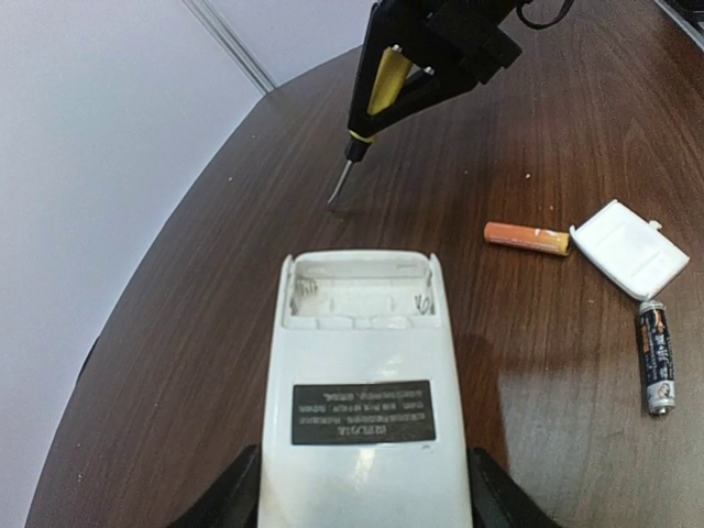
> Could you work out the distance between the surface at 105,481 and the surface at 372,227?
32.1 cm
> What's the z-distance of the surface at 635,135 from the camera?
16.3 cm
> Depth to the surface at 400,362, please.
10.0 cm
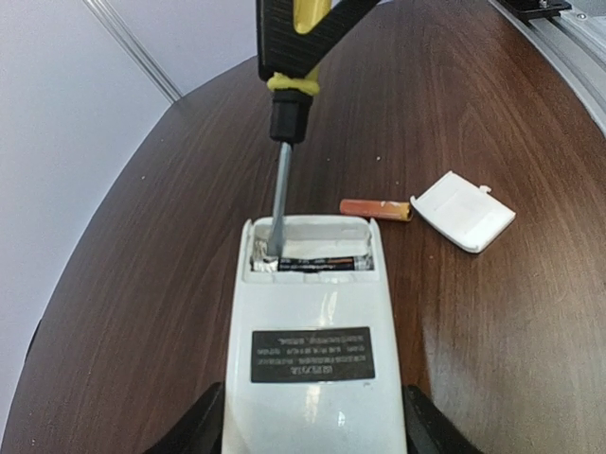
> Could you work out the distance between the surface at 52,156 and the surface at 276,305?
62.2 cm
> What's the z-distance of the surface at 341,193 from the camera?
20.9 cm
> Depth to the surface at 170,257, please.
26.9 cm
